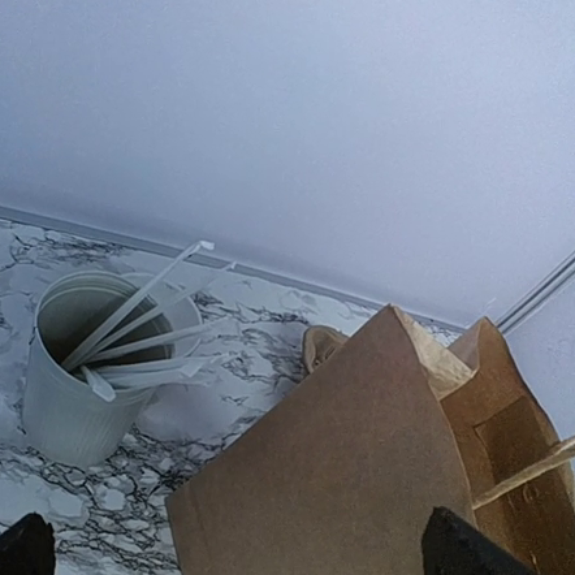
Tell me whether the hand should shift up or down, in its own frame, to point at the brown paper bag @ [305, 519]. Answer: Down
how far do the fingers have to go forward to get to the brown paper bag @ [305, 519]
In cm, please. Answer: Approximately 8.6 centimeters
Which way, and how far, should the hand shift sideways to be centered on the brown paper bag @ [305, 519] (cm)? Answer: 3.7 centimeters to the right
